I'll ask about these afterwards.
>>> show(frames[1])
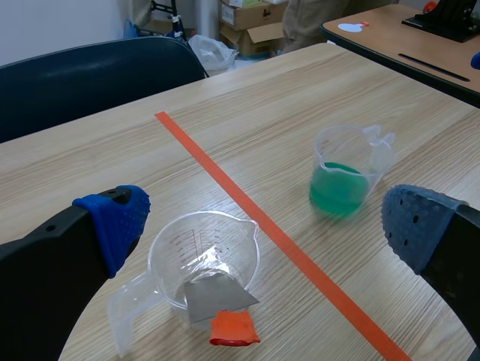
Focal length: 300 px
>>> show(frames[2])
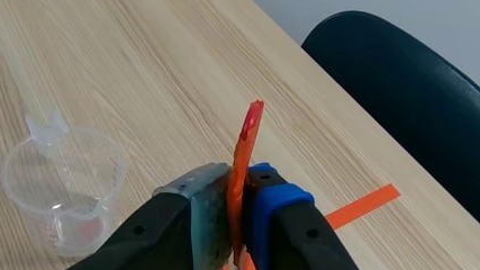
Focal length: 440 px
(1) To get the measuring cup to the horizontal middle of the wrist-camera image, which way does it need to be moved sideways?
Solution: right
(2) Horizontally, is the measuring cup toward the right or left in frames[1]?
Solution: right
